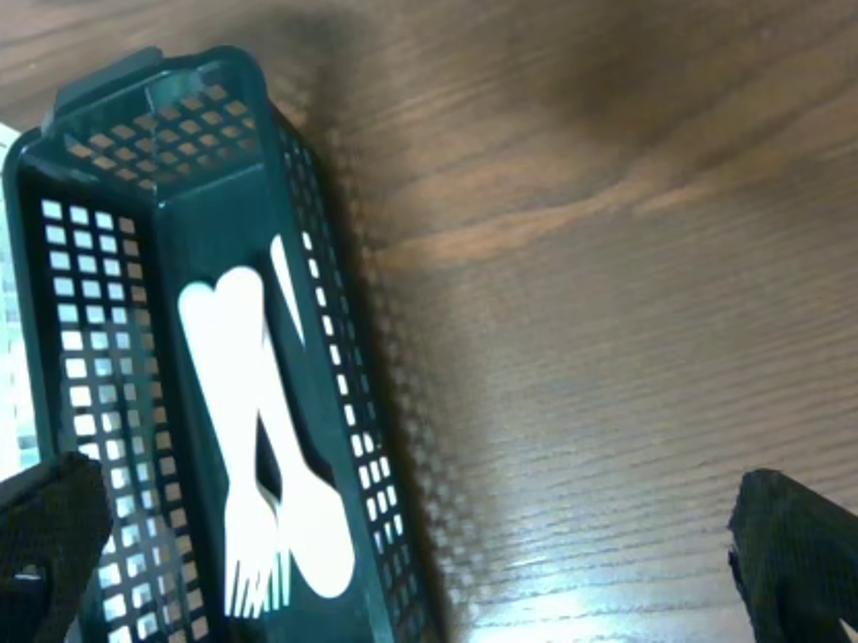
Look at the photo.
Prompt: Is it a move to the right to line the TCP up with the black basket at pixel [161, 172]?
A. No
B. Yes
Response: A. No

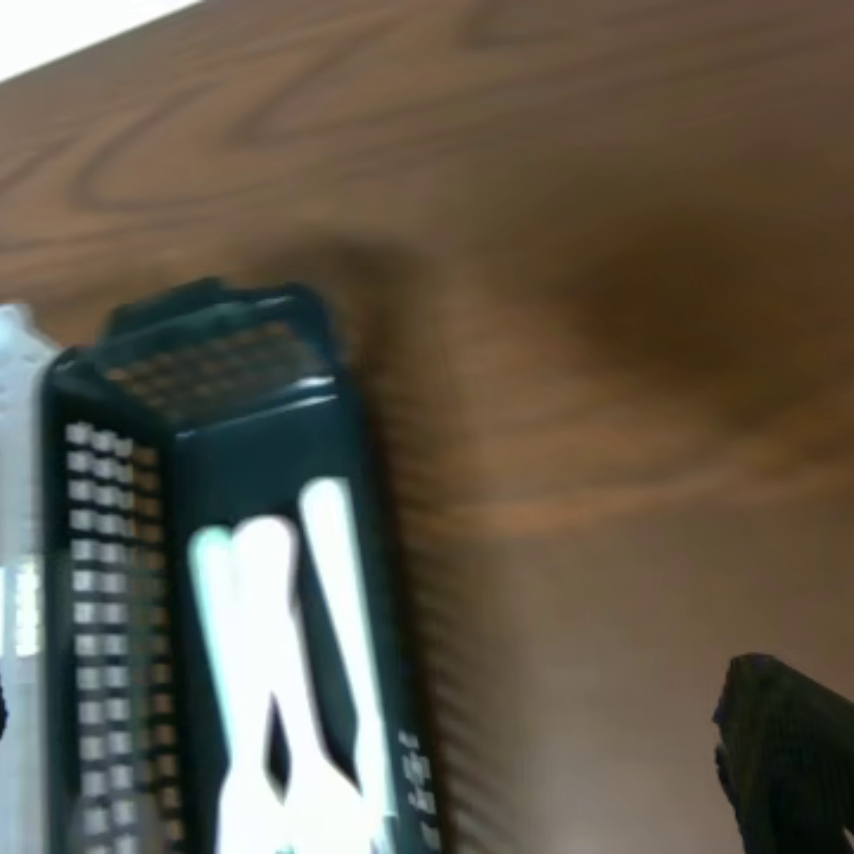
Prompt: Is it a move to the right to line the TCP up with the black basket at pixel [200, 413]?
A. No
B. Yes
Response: A. No

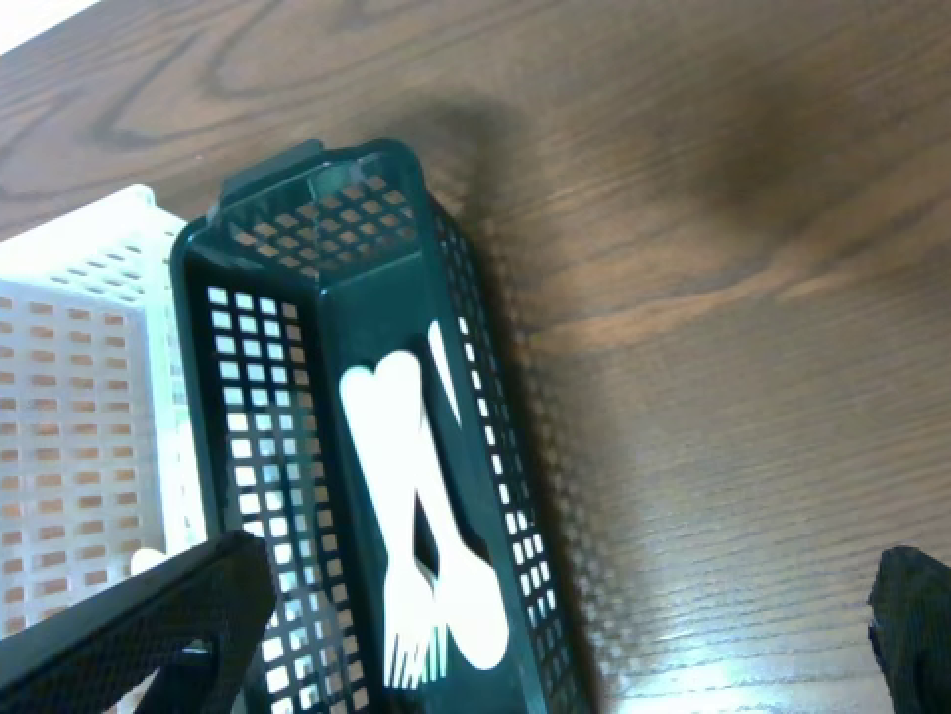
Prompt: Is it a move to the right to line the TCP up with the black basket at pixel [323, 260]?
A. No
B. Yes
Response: A. No

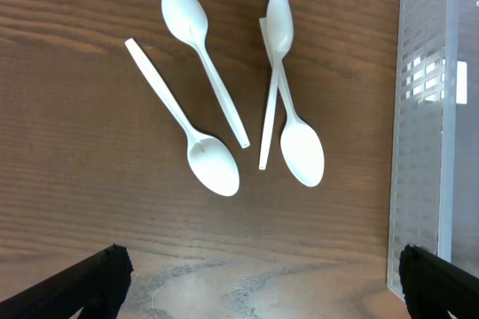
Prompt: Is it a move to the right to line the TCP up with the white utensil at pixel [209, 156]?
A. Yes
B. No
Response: B. No

